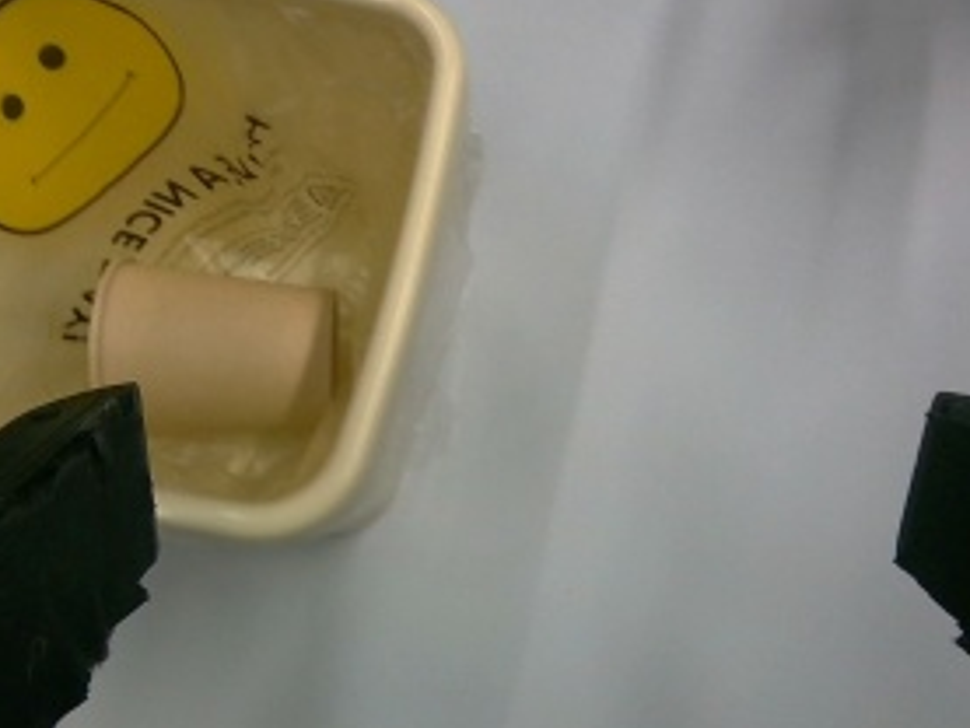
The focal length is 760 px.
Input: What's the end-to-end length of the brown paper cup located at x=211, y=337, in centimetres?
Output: About 8.3 centimetres.
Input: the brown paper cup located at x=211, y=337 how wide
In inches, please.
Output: The brown paper cup located at x=211, y=337: about 2.2 inches.
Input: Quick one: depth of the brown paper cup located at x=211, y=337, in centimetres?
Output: That's 26.8 centimetres.
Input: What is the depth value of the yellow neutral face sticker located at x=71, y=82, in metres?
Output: 0.253 metres from the camera.
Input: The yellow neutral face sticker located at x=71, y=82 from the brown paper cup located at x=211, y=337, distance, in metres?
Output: I get 0.097 metres.
